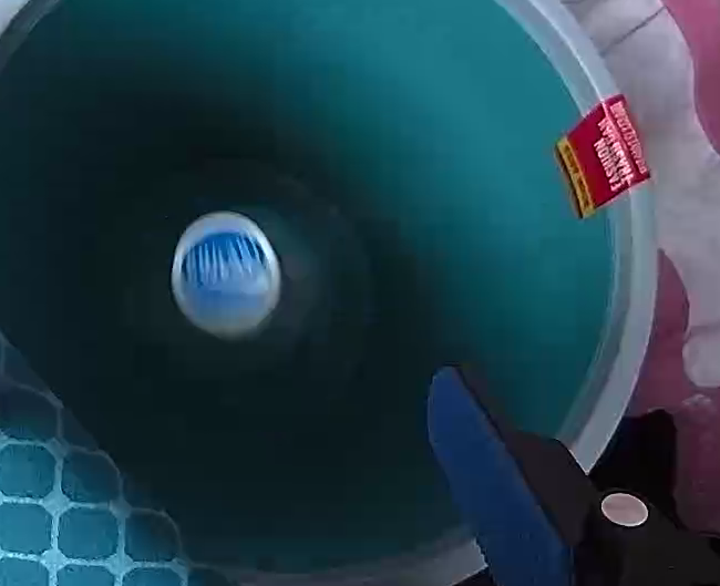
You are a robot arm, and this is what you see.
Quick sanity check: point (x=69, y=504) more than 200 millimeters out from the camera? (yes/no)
No

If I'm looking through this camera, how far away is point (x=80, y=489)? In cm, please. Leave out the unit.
11.4

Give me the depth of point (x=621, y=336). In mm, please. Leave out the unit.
214

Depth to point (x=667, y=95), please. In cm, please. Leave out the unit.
30.4

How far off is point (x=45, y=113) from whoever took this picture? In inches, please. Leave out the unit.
8.1

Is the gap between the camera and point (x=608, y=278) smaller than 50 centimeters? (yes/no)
Yes

